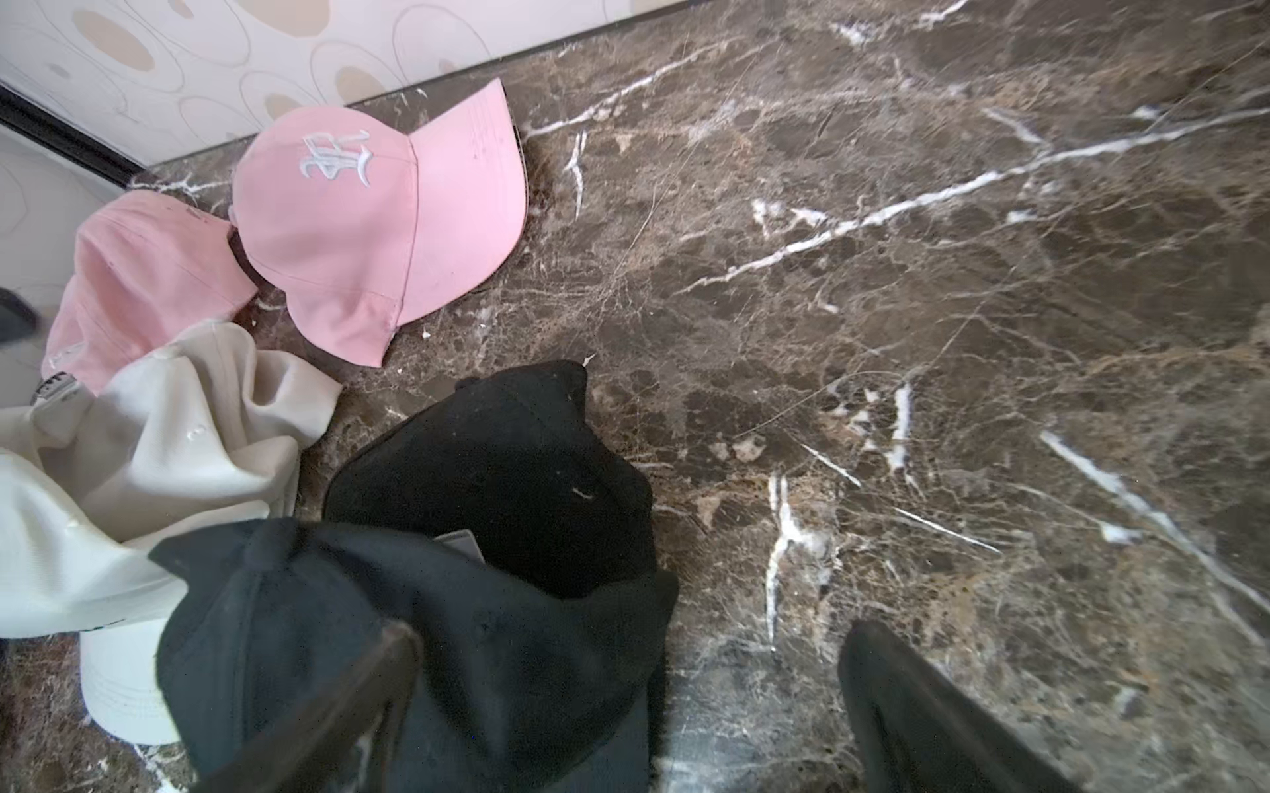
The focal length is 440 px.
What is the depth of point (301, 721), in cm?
6.6
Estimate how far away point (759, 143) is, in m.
0.280
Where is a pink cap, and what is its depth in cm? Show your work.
Position in the image: (372, 219)
Opposite edges: (246, 251), (525, 210)
Span in the image = sqrt((525 - 246)^2 + (251 - 210)^2) = 282 px
Actual span ≈ 18.1 cm
Distance = focal length * actual span / span in the image = 440 * 18.1 / 282 = 28.2 cm
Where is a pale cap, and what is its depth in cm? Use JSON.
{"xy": [206, 410], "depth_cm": 26.9}
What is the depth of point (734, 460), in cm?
23.3
